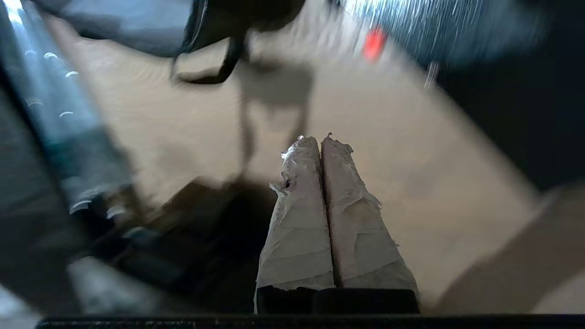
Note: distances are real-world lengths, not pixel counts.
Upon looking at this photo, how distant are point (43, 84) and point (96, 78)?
12.4cm

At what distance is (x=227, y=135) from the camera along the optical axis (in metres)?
0.52

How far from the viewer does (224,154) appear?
1.803 feet

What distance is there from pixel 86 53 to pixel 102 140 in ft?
0.64

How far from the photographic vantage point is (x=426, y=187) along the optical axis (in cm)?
41.8

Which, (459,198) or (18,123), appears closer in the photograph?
(459,198)

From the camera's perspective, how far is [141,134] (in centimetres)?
62.6

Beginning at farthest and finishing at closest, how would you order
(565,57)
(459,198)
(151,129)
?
(151,129) → (459,198) → (565,57)

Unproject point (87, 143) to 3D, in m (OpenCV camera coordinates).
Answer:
(-0.467, -0.051, 0.665)

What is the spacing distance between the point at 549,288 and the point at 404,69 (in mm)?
375

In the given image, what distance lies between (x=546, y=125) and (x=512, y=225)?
0.14 meters

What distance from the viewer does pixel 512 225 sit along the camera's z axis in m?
0.39

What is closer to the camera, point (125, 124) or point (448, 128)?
point (448, 128)

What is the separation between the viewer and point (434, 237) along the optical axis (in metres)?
0.45

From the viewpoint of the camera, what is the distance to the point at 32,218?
2.199 feet

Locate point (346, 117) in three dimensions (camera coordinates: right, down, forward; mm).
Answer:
(73, -68, 415)

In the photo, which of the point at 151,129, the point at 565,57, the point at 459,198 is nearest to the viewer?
the point at 565,57

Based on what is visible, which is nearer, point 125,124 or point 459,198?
point 459,198

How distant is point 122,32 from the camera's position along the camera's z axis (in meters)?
0.29

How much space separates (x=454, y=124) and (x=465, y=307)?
13.15 inches

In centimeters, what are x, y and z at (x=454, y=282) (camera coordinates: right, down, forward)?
(26.3, 19.0, 48.0)

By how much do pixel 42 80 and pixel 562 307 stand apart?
100.6 centimetres

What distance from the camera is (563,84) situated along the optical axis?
299 mm
